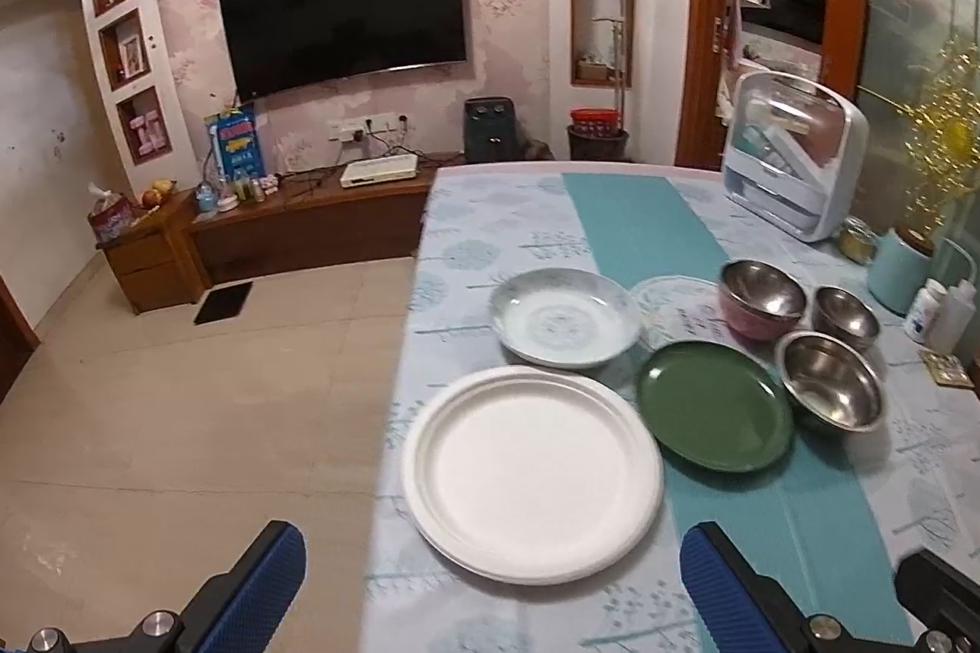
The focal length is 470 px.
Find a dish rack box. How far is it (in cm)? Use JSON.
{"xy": [796, 155], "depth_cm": 62.1}
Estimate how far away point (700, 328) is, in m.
0.54
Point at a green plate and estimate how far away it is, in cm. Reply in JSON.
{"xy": [716, 415], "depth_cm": 43.8}
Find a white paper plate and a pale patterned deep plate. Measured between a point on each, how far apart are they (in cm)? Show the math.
White paper plate: at (534, 482), depth ≈ 40.6 cm
Pale patterned deep plate: at (566, 316), depth ≈ 54.8 cm
Offset in the image plane ≈ 17.8 cm
Depth offset = 54.8 - 40.6 = 14.2 cm
Straight-line distance = √(offset in the image plane² + depth offset²) = √(17.8² + 14.2²) = 22.8 cm
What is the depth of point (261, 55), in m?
1.52
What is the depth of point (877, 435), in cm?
40.6
